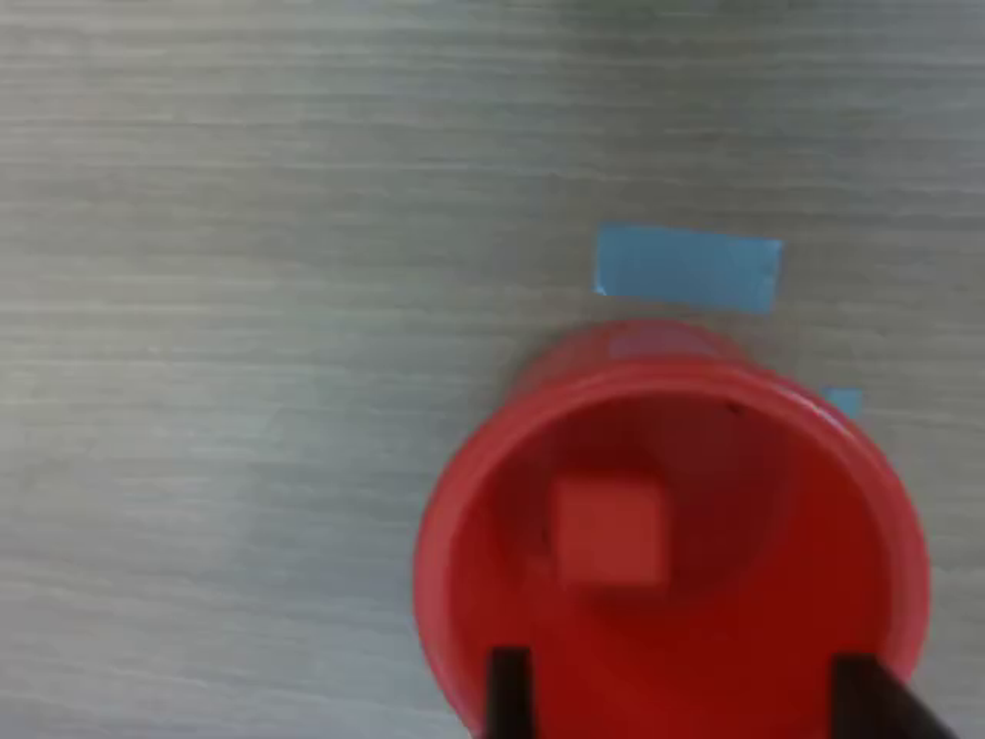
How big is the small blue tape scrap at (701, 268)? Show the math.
True size ≈ 4.4 cm
Edges: (598, 258), (777, 277)
Apparent size = √((777 − 598)² + (277 − 258)²) = 180 px
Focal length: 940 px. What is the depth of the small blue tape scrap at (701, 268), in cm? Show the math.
Distance = focal length × true size ÷ apparent size = 940 × 4.4 ÷ 180 = 23.0 cm
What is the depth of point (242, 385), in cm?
25.2
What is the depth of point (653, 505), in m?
0.24
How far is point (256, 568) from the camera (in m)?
0.27
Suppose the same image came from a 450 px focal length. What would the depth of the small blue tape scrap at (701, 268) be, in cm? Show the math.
Distance = focal length × true size ÷ apparent size = 450 × 4.4 ÷ 180 = 11.0 cm
